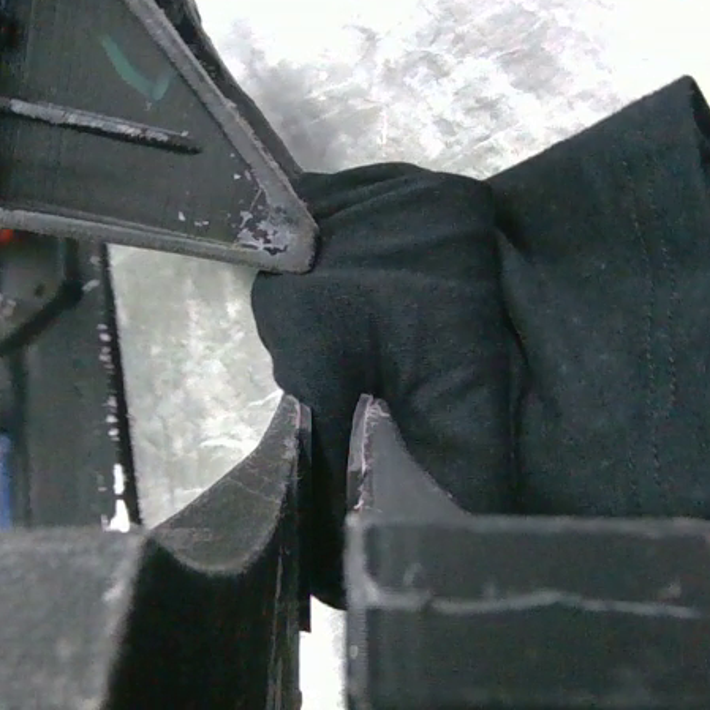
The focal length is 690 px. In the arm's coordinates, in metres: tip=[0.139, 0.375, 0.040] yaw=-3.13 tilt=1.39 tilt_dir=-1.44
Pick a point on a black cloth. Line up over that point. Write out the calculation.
Black cloth: at (617, 369)
Where the gripper would land: (422, 450)
Offset right in the image ≈ 0.054 m
Offset up in the image ≈ 0.003 m
Image right, in the arm's axes = (cos(yaw), sin(yaw)) = (cos(-3.13), sin(-3.13)) = (-1.000, -0.012)
Image up, in the arm's axes = (-sin(yaw), cos(yaw)) = (0.012, -1.000)
Move = offset right × image right + offset up × image up = 0.054 × (-1.000, -0.012) + 0.003 × (0.012, -1.000) = (-0.054, -0.004) m
New position = tip + move = (0.139, 0.375) + (-0.054, -0.004) = (0.085, 0.371) m
Length of the move = √((-0.054)² + (-0.004)²) = 0.054 m
Lined up before moving (within 0.02 m)? 0.054 ≥ 0.02, so no
